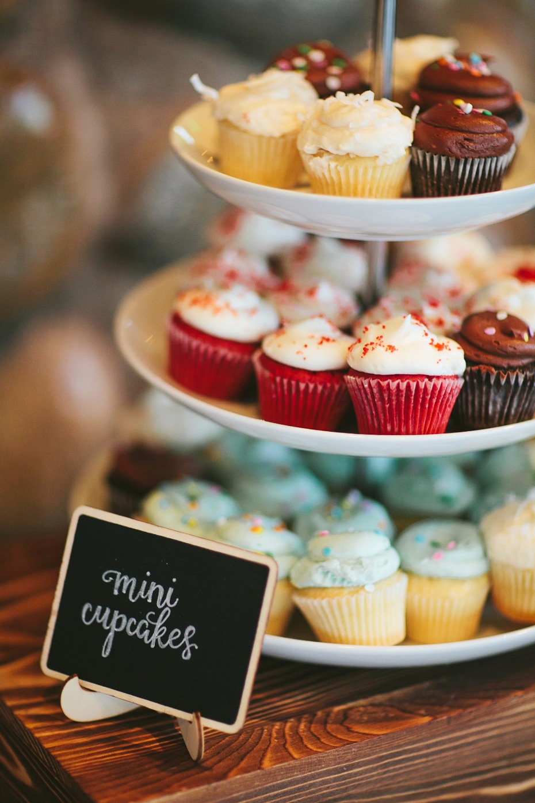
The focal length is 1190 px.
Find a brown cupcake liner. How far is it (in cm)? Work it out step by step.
Position in the image: (455, 174)
Opposite edges: (411, 176), (506, 170)
Apparent size = √((506 − 411)² + (176 − 170)²) = 95 px
Real size ≈ 3.8 cm
Depth = focal length × real size / apparent size = 1190 × 3.8 / 95 = 47.6 cm
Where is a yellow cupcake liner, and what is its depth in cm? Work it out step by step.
Position in the image: (357, 612)
Opposite edges: (302, 613), (404, 611)
Apparent size = √((404 − 302)² + (613 − 611)²) = 102 px
Real size ≈ 4.2 cm
Depth = focal length × real size / apparent size = 1190 × 4.2 / 102 = 49.0 cm
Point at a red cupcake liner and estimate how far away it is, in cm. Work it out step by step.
Position in the image: (402, 402)
Opposite edges: (352, 400), (454, 403)
Apparent size = √((454 − 352)² + (403 − 400)²) = 102 px
Real size ≈ 4.0 cm
Depth = focal length × real size / apparent size = 1190 × 4.0 / 102 = 46.7 cm
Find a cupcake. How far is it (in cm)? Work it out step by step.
Position in the image: (443, 579)
Opposite edges: (442, 520), (445, 640)
Apparent size = √((445 − 442)² + (640 − 520)²) = 120 px
Real size ≈ 5.1 cm
Depth = focal length × real size / apparent size = 1190 × 5.1 / 120 = 50.6 cm
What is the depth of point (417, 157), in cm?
47.4
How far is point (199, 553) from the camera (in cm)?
44.9
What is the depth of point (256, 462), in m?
0.607
